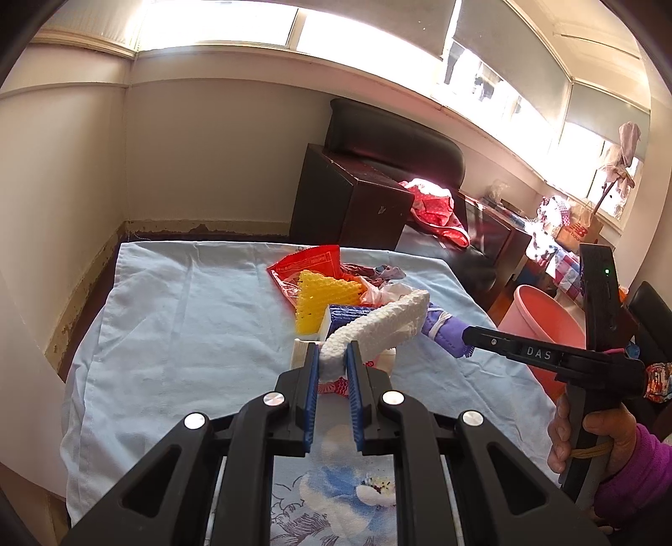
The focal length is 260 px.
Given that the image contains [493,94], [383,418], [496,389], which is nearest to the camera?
[383,418]

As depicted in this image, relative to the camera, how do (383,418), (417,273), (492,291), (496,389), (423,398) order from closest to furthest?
(383,418), (423,398), (496,389), (417,273), (492,291)

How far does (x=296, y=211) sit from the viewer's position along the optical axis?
124.9cm

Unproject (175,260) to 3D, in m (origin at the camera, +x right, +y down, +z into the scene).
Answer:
(-0.197, -0.031, 0.278)

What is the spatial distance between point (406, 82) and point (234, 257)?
144.5 cm

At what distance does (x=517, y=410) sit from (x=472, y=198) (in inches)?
46.15

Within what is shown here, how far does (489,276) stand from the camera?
0.932 meters

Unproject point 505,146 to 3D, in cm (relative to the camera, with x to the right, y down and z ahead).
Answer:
(122.4, -99.1, 135.7)

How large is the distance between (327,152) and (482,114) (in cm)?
128.0

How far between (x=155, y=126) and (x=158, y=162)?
187 mm

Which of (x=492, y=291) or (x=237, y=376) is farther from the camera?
(x=492, y=291)

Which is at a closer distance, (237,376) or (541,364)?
(541,364)

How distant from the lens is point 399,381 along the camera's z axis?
0.237 meters

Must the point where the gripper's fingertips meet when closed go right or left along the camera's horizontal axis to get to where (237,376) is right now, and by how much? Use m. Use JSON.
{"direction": "left", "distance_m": 0.081}

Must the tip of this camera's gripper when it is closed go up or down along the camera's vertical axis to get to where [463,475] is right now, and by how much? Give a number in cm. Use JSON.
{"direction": "down", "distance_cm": 1.6}

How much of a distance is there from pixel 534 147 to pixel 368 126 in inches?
68.93

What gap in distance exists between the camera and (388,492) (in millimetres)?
142

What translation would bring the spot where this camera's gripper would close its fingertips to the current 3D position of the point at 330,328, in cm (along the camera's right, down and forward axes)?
(-0.3, 0.0, 7.8)

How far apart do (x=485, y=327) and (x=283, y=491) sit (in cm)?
33.5

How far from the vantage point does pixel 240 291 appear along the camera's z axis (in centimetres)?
28.0

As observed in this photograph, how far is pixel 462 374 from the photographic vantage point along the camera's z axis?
0.260 meters

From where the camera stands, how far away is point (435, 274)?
1.392 ft

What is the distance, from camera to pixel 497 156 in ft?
4.701

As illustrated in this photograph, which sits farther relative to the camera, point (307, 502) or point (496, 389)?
point (496, 389)

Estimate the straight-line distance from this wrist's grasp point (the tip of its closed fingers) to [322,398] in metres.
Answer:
0.094

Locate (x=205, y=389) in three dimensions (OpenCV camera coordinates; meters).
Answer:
(-0.103, 0.083, 0.177)

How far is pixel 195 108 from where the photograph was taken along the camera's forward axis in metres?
0.832
